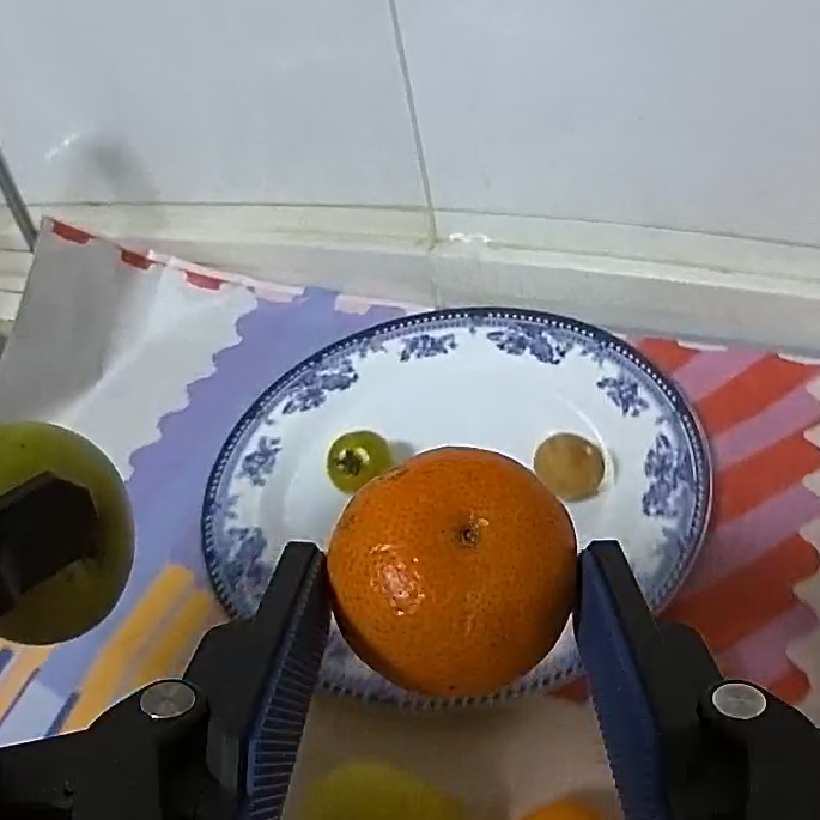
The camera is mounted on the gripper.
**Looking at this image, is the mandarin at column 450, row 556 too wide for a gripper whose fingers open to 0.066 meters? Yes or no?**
no

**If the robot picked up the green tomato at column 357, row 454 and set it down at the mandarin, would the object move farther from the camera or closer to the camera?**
closer

